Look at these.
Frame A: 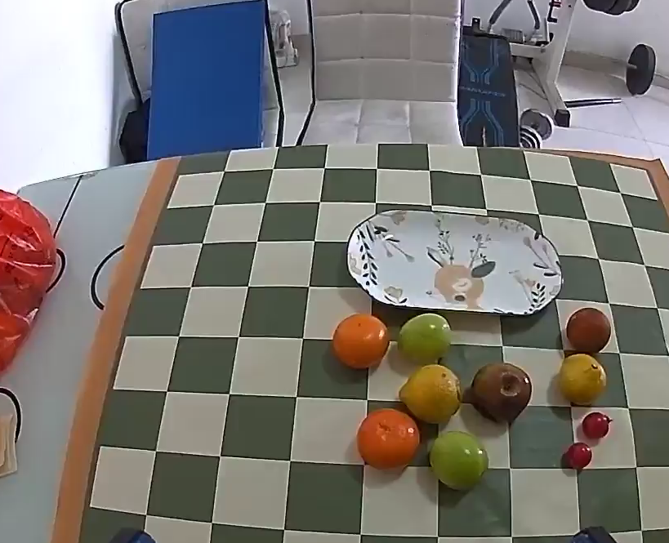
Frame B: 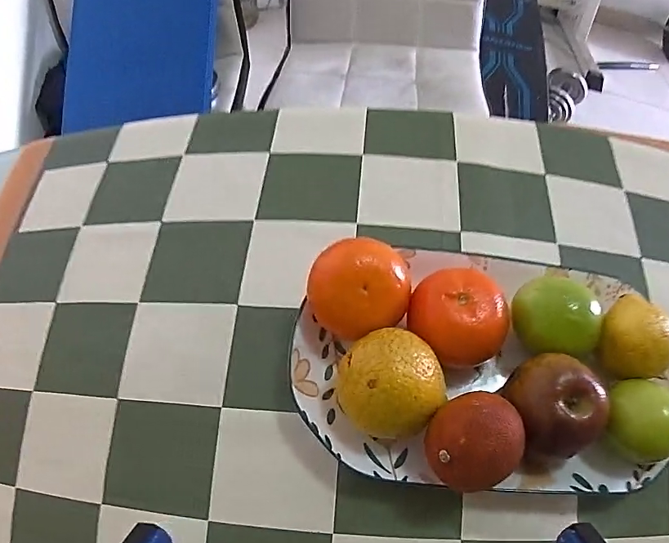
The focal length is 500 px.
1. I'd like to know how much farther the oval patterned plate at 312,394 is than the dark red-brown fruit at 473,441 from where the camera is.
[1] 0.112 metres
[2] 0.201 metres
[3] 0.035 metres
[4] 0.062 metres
[4] 0.062 metres
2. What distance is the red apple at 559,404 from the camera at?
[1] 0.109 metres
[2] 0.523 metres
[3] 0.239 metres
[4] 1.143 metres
[3] 0.239 metres
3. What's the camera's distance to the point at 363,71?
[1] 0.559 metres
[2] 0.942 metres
[2] 0.942 metres
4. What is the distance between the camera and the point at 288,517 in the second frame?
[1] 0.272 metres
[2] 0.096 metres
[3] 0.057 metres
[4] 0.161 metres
[1] 0.272 metres
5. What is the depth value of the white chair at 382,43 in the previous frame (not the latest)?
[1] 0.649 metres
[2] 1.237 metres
[2] 1.237 metres
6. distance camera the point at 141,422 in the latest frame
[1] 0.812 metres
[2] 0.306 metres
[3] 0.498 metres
[2] 0.306 metres
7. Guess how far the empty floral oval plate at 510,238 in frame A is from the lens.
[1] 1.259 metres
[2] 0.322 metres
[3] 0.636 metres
[3] 0.636 metres
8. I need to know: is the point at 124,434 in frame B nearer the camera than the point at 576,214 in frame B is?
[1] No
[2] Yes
[2] Yes
